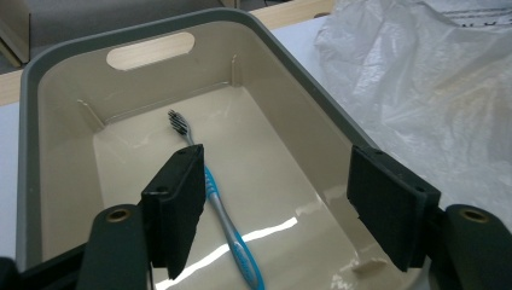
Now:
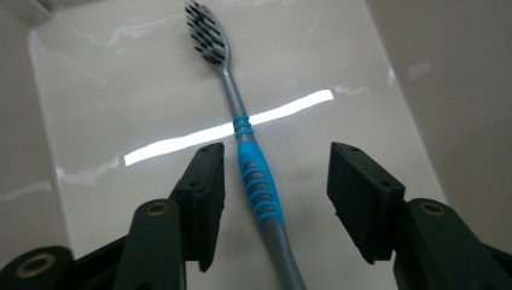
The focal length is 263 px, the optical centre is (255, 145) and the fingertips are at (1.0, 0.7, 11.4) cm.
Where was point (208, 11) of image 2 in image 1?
[179, 114]
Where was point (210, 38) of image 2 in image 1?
[179, 122]
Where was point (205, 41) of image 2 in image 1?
[177, 124]
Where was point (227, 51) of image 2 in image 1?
[188, 128]
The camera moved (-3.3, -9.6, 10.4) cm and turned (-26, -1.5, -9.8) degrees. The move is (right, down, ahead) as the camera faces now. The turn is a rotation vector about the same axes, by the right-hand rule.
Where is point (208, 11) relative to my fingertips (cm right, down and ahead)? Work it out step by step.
Match in image 1: (179, 114)
Lens distortion: small
Corrected for the turn = (179, 114) rotated by (26, 1.5, 9.8) degrees = (192, -38)
Disparity in y = -38 - 11 = -49 px
Pixels from centre = -38 - 145 = -183 px
Depth = (focal length * move down - pixels from centre * move ahead) / disparity = (263 * (-9.6) - (-183) * 10.4) / (-49) = (-2524.8 - (-1903.2)) / (-49) = -621.6 / (-49) = 12.7 cm
Right of the camera = (x - centre x) * depth / focal length = (208 - 255) * 12.7 / 263 = -2.3 cm
Down from the camera = (y - centre y) * depth / focal length = (11 - 145) * 12.7 / 263 = -6.5 cm
Offset = (right, down, depth) - fingertips = (-2.3, -6.5, 12.7) - (1.0, 0.7, 11.4) = (-3.3, -7.2, 1.3) cm
If I closed now, would that point be between the fingertips? no
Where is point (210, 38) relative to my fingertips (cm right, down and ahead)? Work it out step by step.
Match in image 1: (179, 122)
Lens distortion: small
Corrected for the turn = (179, 122) rotated by (26, 1.5, 9.8) degrees = (191, -27)
Disparity in y = -27 - 38 = -65 px
Pixels from centre = -27 - 145 = -172 px
Depth = (focal length * move down - pixels from centre * move ahead) / disparity = (263 * (-9.6) - (-172) * 10.4) / (-65) = (-2524.8 - (-1788.8)) / (-65) = -736 / (-65) = 11.3 cm
Right of the camera = (x - centre x) * depth / focal length = (210 - 255) * 11.3 / 263 = -1.9 cm
Down from the camera = (y - centre y) * depth / focal length = (38 - 145) * 11.3 / 263 = -4.6 cm
Offset = (right, down, depth) - fingertips = (-1.9, -4.6, 11.3) - (1.0, 0.7, 11.4) = (-2.9, -5.3, -0.1) cm
If I closed now, would that point be between the fingertips? no
